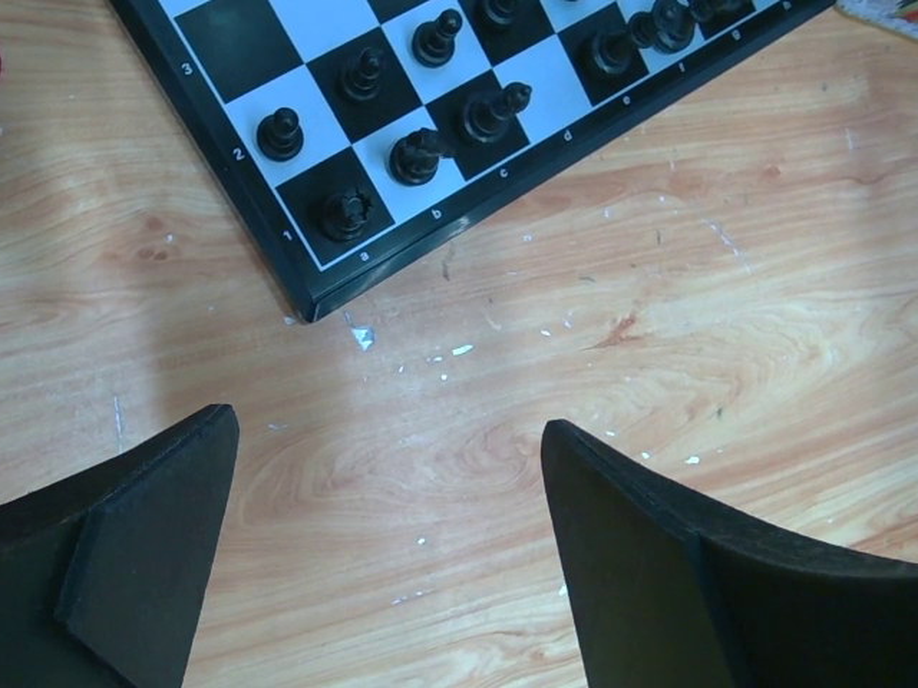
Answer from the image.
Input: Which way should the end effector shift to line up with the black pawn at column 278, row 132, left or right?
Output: Left
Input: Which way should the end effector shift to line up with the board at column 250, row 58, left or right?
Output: Left
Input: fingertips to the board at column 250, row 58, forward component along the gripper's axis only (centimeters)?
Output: Approximately 12.8 centimeters
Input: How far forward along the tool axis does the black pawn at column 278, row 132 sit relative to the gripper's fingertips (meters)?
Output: Approximately 0.097 meters
